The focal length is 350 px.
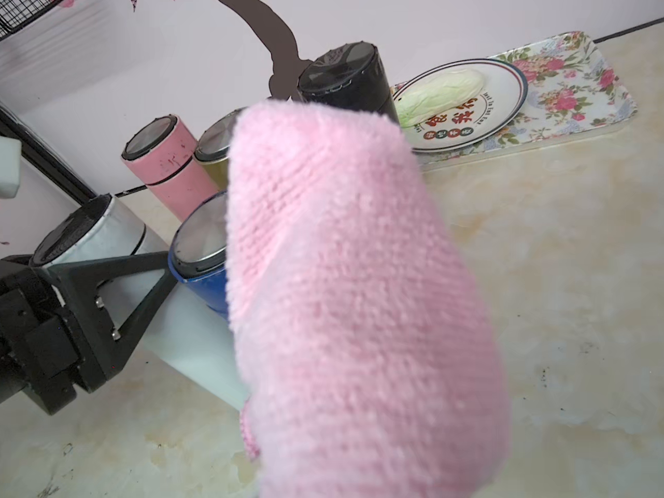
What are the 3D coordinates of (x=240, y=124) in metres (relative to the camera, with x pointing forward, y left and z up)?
(0.071, 0.019, 0.024)

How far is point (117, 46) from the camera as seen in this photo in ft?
1.922

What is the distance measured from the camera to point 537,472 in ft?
0.851

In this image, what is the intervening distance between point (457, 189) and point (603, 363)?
22.6 cm

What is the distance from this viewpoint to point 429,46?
1.821 feet

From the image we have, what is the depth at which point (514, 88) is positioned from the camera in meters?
0.475

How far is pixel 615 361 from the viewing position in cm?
27.8

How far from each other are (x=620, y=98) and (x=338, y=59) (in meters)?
0.374

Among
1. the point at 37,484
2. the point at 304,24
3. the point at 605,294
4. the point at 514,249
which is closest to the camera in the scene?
the point at 605,294

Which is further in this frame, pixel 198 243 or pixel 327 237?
pixel 198 243

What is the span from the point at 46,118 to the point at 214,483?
74.6cm

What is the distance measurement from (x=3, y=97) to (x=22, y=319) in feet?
2.521

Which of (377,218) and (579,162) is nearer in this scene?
(377,218)

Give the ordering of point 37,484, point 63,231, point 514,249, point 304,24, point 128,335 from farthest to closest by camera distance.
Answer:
point 304,24
point 37,484
point 514,249
point 63,231
point 128,335

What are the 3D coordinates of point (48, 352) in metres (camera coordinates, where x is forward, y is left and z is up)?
(0.181, 0.146, -0.049)

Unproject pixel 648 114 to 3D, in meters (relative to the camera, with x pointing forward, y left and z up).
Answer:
(0.394, -0.363, 0.144)

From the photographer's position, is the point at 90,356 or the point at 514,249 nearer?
the point at 90,356

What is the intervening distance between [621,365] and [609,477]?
76mm

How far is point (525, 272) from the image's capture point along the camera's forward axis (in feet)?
1.132

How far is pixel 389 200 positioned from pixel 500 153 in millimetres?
439

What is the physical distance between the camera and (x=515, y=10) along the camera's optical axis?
20.07 inches

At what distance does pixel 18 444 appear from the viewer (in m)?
0.471

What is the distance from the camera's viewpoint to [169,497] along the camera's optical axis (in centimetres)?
35.3
